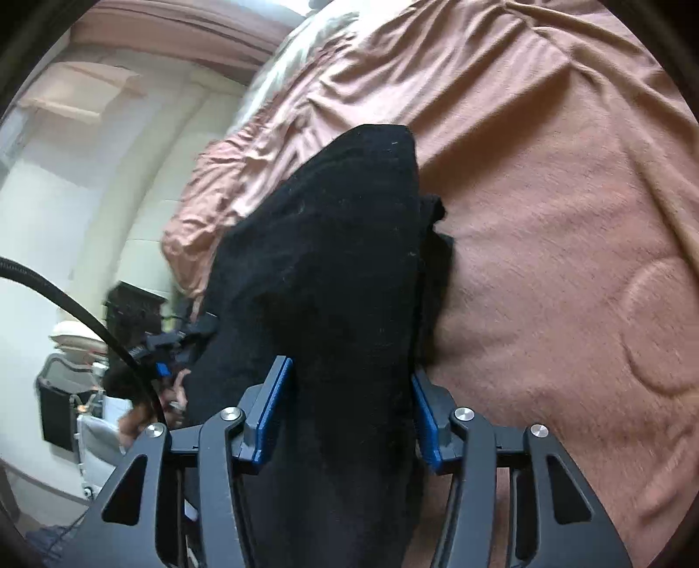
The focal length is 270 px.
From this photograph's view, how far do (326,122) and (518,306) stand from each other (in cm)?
35.4

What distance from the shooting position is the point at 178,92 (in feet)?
3.280

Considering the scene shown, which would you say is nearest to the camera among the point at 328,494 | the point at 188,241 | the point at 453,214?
the point at 328,494

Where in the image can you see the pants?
(332, 262)

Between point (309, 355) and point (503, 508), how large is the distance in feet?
0.386

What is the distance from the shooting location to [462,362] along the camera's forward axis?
12.1 centimetres

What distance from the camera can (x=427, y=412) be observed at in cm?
8.0

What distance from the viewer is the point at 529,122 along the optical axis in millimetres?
114

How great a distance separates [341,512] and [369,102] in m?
0.371

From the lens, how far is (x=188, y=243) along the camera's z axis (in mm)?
807

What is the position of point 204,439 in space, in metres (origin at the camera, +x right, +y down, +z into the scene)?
(-0.042, 0.041, 0.064)

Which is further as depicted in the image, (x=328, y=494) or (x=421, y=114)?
(x=421, y=114)

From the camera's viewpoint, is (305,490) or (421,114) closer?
(305,490)

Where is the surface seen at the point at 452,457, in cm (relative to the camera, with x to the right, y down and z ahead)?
(2.8, 4.5, 6.4)

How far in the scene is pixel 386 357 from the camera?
0.111 metres

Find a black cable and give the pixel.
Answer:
[79, 314]

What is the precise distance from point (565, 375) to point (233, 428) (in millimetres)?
121

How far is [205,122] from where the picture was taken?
1.109 meters

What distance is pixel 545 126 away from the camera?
10.6 centimetres
